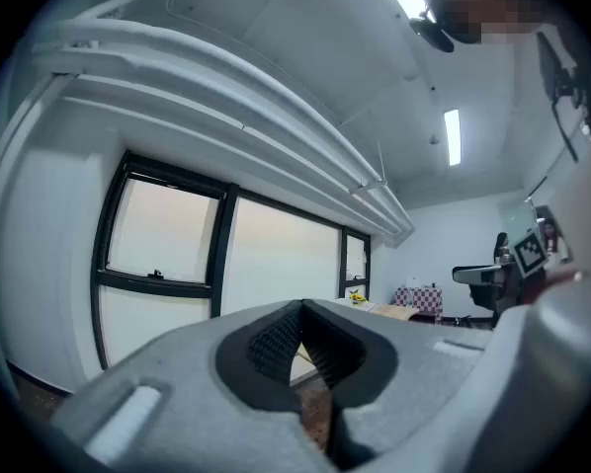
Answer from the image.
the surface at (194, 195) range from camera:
102.7 centimetres
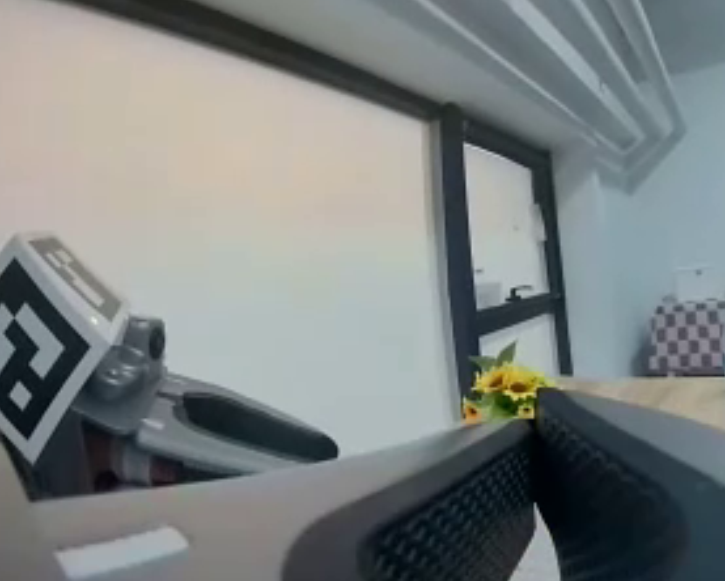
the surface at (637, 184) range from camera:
214.8 centimetres
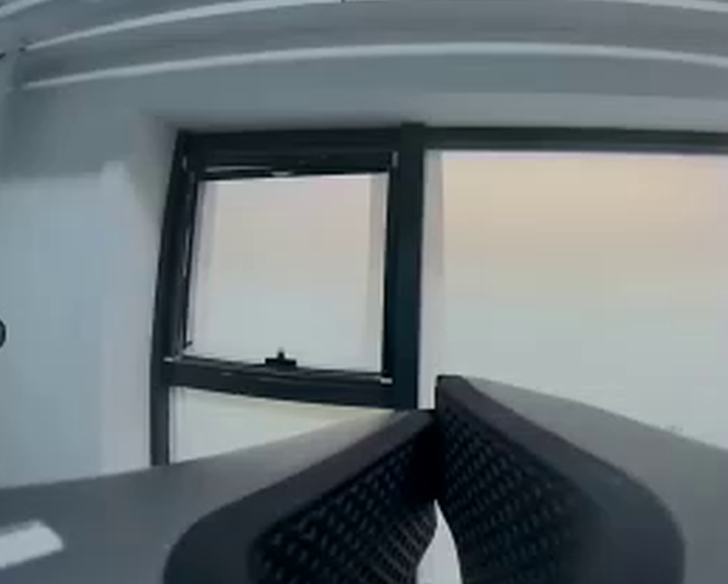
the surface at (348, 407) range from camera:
147.7 centimetres
